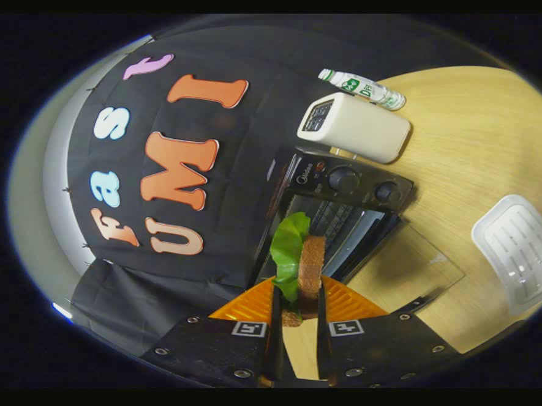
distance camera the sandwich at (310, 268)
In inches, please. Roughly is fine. 5 in
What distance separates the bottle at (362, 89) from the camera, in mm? 303 mm
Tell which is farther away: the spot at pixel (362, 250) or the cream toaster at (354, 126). The spot at pixel (362, 250)
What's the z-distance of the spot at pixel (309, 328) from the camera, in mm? 470 mm
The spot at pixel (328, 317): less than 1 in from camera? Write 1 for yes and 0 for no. 0
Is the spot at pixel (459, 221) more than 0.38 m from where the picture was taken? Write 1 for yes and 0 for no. 0
